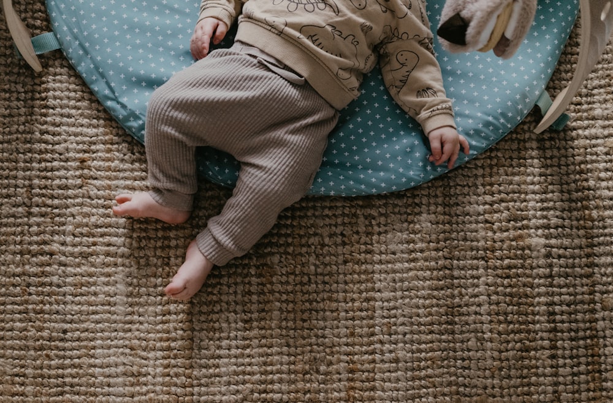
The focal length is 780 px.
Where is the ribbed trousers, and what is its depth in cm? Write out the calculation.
Pixel: (240, 130)
Edges: (216, 264), (251, 48)
Span in the image = √((251 - 216)² + (264 - 48)²) = 219 px
Real span ≈ 31.1 cm
Distance = focal length × real span / span in the image = 780 × 31.1 / 219 = 110.8 cm
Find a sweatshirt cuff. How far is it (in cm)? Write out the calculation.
Pixel: (437, 122)
Edges: (421, 125), (453, 119)
Span in the image = √((453 - 421)² + (125 - 119)²) = 33 px
Real span ≈ 4.8 cm
Distance = focal length × real span / span in the image = 780 × 4.8 / 33 = 113.5 cm
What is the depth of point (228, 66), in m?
1.113
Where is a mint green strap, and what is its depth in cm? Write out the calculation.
Pixel: (43, 43)
Edges: (15, 51), (57, 40)
Span in the image = √((57 - 15)² + (51 - 40)²) = 43 px
Real span ≈ 6.6 cm
Distance = focal length × real span / span in the image = 780 × 6.6 / 43 = 119.7 cm
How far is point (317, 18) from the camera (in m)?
1.109
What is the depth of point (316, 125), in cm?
113.6
